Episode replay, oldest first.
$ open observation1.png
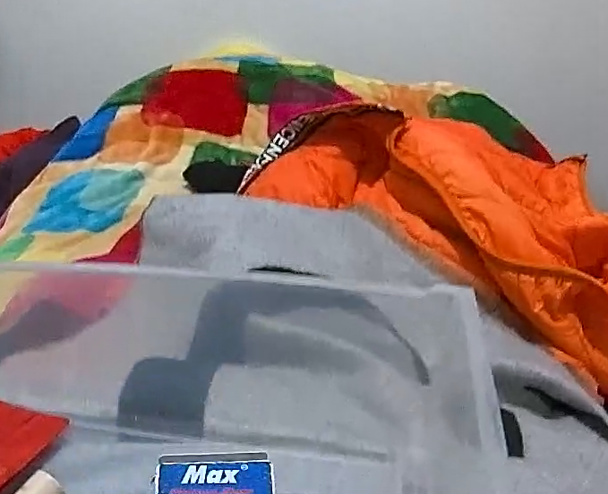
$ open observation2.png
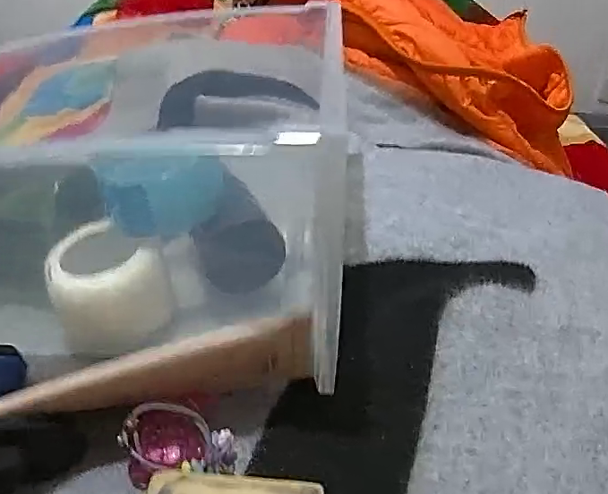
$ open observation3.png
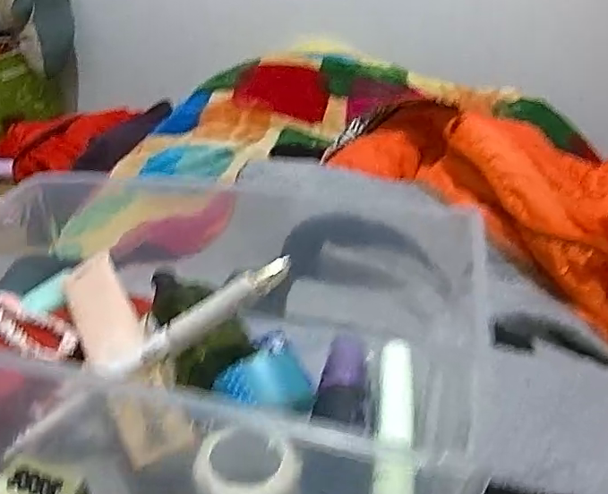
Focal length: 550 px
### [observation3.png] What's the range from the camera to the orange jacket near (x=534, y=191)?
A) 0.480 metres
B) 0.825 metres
A)

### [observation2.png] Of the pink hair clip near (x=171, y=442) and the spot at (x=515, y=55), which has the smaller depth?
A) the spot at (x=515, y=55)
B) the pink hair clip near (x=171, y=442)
B)

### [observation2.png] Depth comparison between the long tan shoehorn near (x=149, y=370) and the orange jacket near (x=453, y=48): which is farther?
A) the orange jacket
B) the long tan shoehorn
A)

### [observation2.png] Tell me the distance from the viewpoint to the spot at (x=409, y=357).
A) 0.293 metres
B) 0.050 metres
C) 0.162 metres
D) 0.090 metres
C)

